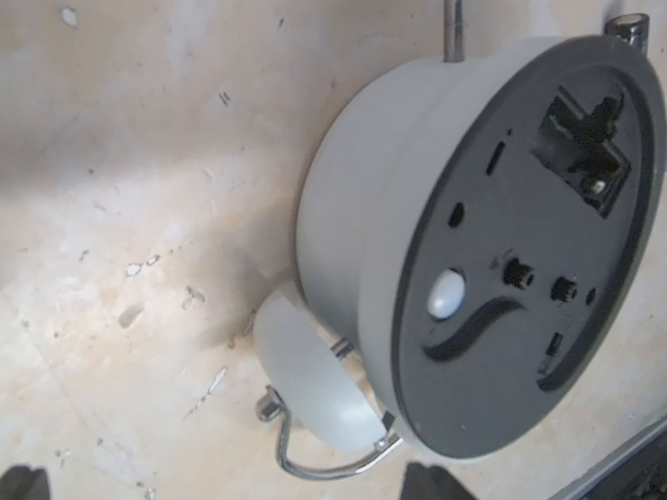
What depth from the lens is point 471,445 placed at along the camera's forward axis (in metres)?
0.164

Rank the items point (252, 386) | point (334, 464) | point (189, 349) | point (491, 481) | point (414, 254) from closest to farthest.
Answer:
point (414, 254), point (189, 349), point (252, 386), point (334, 464), point (491, 481)

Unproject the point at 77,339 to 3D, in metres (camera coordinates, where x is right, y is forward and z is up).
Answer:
(-0.069, 0.125, -0.024)

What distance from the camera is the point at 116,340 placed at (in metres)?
0.133

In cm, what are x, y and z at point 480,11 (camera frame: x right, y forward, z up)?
(4.9, 18.1, 7.7)

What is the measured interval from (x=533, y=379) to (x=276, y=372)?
8.1 centimetres

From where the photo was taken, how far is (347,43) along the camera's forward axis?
149 millimetres

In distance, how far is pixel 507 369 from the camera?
163mm

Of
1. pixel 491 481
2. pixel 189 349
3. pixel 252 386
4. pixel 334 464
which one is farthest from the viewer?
pixel 491 481

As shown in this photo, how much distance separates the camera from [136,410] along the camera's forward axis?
147mm

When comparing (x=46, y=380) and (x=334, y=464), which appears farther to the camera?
(x=334, y=464)

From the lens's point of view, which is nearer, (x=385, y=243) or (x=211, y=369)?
(x=385, y=243)

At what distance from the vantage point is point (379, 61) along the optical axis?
16.0 centimetres

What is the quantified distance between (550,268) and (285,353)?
0.080 meters

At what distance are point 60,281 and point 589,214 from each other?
15.0 cm

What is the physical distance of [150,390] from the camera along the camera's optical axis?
0.483 feet

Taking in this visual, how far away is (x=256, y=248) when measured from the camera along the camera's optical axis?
0.508ft

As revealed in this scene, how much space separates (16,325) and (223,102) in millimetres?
77

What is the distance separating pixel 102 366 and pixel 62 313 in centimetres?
2.2

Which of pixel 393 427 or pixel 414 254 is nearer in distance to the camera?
pixel 414 254

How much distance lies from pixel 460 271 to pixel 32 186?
10.6 centimetres

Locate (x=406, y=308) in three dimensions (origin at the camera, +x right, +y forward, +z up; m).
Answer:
(0.015, 0.124, -0.012)

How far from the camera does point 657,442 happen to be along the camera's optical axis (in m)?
0.473
